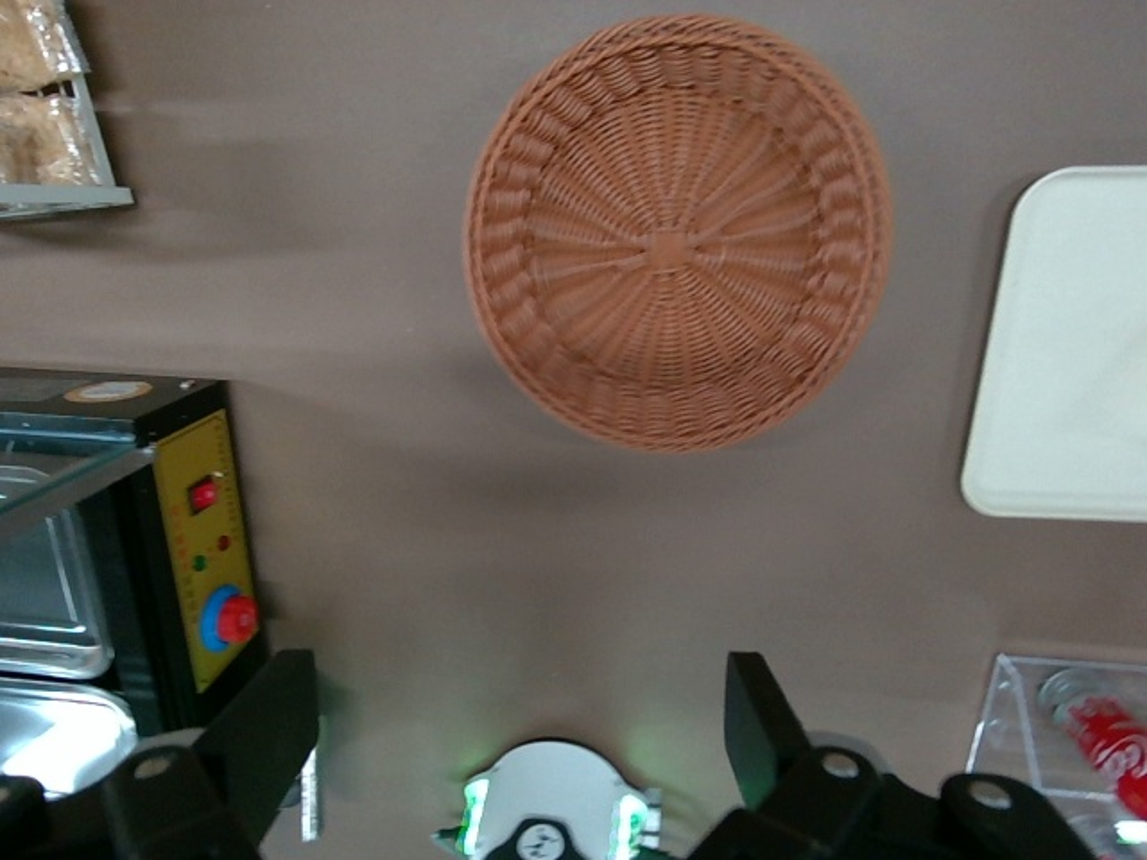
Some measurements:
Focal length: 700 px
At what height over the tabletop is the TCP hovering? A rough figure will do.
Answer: ~42 cm
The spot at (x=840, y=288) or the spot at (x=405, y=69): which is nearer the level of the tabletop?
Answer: the spot at (x=405, y=69)
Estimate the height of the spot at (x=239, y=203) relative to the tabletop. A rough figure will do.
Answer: ~0 cm
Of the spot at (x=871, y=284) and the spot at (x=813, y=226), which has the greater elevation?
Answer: the spot at (x=871, y=284)
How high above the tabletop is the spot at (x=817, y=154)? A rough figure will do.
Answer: ~3 cm
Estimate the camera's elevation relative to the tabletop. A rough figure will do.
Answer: ~56 cm
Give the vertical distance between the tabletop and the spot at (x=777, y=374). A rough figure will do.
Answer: ~4 cm
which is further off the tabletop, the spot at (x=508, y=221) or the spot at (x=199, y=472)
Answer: the spot at (x=199, y=472)
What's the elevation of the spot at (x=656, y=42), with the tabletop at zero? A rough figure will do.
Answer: ~6 cm
